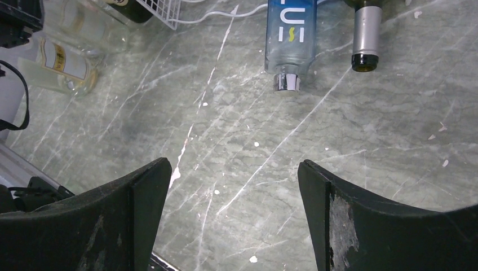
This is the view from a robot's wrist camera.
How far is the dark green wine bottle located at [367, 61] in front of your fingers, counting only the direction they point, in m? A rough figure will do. 0.16 m in the pointing direction.
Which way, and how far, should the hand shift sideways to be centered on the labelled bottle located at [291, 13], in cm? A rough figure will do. 6 cm to the right, approximately.
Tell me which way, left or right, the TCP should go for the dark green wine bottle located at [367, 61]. The dark green wine bottle located at [367, 61]? right.
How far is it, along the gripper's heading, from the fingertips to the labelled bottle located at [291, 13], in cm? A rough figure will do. That'd be 22 cm.
